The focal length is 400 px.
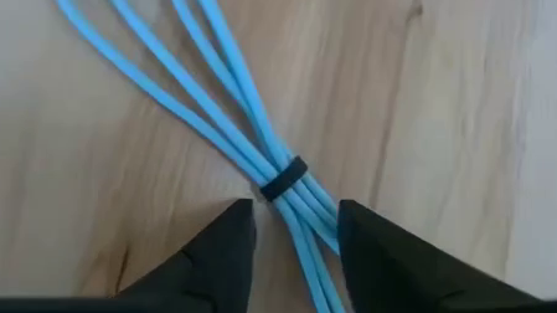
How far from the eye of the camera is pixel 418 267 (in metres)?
0.071

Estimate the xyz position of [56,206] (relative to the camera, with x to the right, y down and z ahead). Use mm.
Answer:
(-50, 11, 90)

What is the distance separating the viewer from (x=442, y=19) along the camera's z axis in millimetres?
127

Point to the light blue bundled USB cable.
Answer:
(220, 126)

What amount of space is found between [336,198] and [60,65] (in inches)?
2.96

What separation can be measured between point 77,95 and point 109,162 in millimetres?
17

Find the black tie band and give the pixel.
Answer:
(283, 180)

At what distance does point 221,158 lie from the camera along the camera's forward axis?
103mm

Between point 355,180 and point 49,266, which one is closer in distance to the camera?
point 49,266

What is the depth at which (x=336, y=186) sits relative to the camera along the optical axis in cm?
11.2

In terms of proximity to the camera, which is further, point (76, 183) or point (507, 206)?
point (507, 206)

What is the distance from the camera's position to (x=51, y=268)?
3.51 inches

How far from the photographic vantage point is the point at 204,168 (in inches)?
3.99

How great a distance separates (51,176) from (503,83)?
0.133m

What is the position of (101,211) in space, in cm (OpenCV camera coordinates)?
(-4.1, 1.3, 9.3)

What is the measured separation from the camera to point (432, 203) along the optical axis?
0.400 ft

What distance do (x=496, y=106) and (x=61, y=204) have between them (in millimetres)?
128

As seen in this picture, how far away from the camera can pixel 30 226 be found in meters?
0.088
